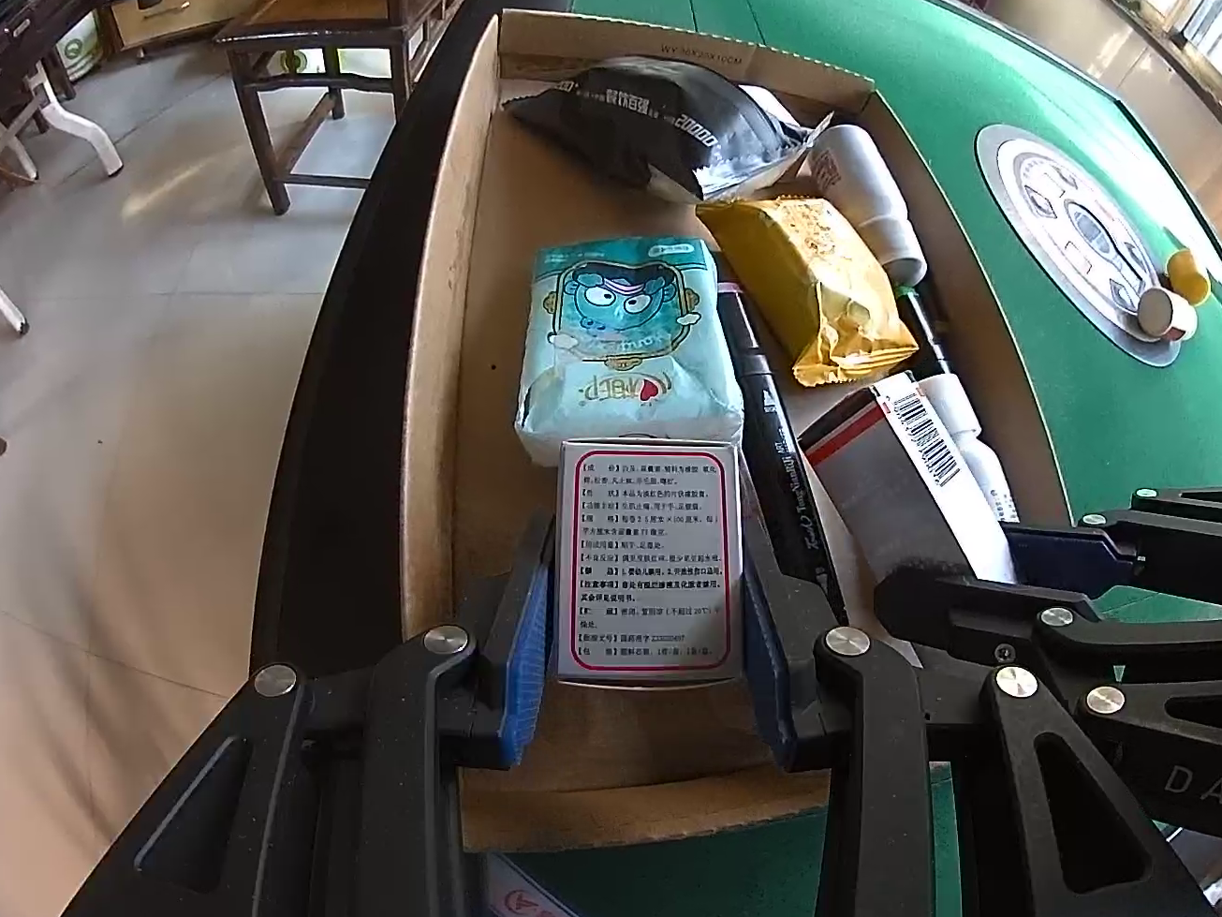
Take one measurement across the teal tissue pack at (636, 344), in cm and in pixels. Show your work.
Physical span ≈ 5.1 cm
Endpoints: (523, 359), (722, 334)
Span in the image = √((722 - 523)² + (359 - 334)²) = 201 px
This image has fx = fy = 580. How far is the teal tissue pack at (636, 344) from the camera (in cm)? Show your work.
Distance from the camera = focal length · physical span / span in the image = 580 · 5.1 / 201 = 14.7 cm
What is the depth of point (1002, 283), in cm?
27.0
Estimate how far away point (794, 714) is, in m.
0.068
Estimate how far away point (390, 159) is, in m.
0.223
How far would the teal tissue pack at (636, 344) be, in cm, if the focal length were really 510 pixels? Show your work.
Distance from the camera = focal length · physical span / span in the image = 510 · 5.1 / 201 = 12.9 cm
